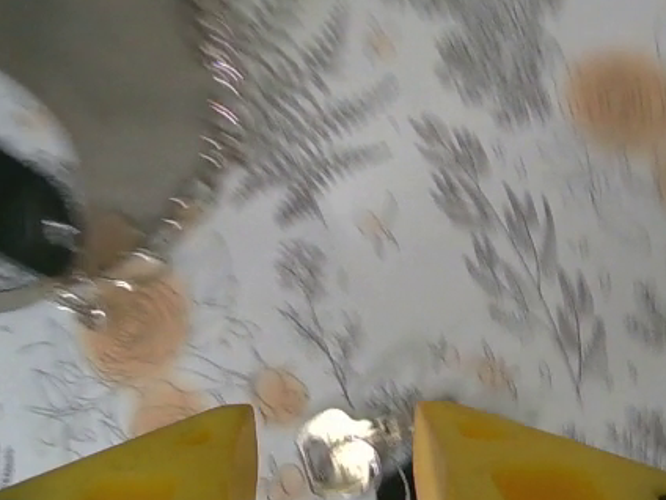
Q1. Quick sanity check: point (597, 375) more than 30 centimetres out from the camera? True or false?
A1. False

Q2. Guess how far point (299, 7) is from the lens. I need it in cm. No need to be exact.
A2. 24

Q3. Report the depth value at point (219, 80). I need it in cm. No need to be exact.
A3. 24

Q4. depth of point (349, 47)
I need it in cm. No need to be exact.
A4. 24

